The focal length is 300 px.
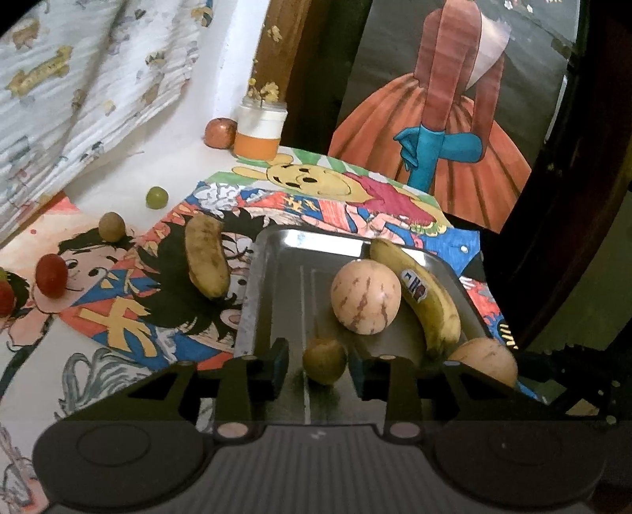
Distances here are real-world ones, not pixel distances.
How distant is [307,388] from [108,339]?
0.426 ft

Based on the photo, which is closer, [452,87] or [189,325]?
[189,325]

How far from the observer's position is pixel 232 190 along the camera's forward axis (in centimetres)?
34.5

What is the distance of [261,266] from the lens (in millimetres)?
236

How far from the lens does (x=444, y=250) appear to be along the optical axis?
34.0cm

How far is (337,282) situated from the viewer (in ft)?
0.69

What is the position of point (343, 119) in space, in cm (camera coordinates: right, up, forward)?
(6.7, 41.6, 70.9)

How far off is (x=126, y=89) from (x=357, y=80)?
0.59 meters

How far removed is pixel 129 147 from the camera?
0.32 metres

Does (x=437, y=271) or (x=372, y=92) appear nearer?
(x=437, y=271)

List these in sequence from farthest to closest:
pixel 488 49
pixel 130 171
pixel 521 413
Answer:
pixel 488 49 → pixel 130 171 → pixel 521 413

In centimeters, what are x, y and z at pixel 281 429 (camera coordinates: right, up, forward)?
(-0.8, -3.5, 5.9)

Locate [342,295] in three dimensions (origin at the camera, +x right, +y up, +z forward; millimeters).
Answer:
(17, -15, 202)

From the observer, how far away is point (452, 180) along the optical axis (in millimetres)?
761

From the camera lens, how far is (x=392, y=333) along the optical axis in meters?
0.22

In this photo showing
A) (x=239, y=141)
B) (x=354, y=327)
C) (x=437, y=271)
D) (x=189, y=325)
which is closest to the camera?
(x=189, y=325)

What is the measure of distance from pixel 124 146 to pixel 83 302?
0.874ft

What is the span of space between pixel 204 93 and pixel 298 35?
0.21 m

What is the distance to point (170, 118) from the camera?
0.39 metres

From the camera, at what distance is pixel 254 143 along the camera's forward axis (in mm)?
453

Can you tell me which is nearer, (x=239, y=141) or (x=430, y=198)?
(x=239, y=141)

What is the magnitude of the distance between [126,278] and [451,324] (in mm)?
253

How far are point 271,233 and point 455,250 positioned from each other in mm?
229
